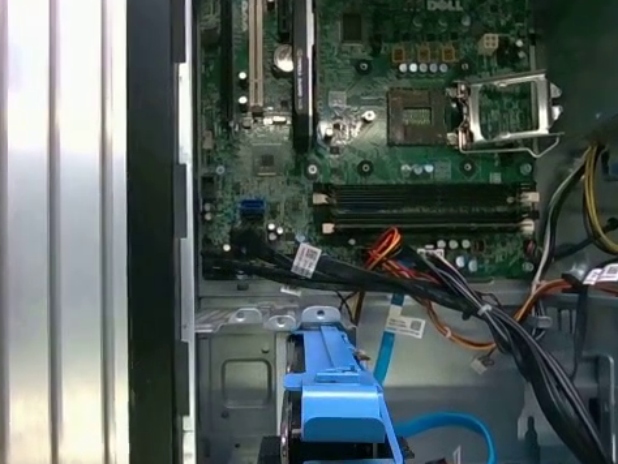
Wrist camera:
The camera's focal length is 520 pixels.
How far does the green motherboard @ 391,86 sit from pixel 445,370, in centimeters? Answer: Approximately 21.5cm
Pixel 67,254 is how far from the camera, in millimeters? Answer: Approximately 384mm
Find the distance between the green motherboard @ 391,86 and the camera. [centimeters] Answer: Approximately 38.6cm
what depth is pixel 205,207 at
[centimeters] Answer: Approximately 36.7cm
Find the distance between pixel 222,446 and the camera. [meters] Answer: Approximately 0.373m
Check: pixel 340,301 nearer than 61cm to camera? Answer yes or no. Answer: Yes
